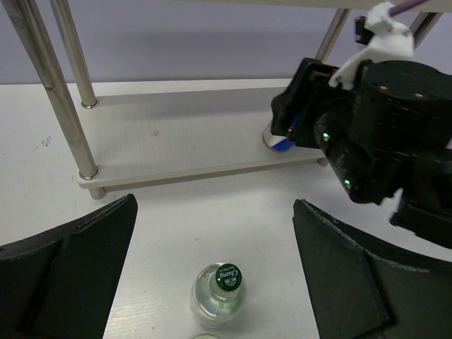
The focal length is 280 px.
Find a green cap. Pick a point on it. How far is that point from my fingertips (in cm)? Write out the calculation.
Where the fingertips would meet: at (213, 204), depth ≈ 14.9 cm
Green cap: at (228, 275), depth ≈ 27.6 cm
Forward = object depth - fingertip depth = 27.6 - 14.9 = 12.7 cm
Right of the fingertips ≈ 0.9 cm
Down from the fingertips ≈ 8.7 cm
Distance = √(forward² + right² + down²) = √(12.7² + 0.9² + 8.7²) = 15.4 cm
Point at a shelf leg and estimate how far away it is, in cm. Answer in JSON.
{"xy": [24, 14], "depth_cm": 22.9}
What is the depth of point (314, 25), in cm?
66.2
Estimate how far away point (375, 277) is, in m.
0.069
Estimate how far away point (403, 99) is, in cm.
18.3
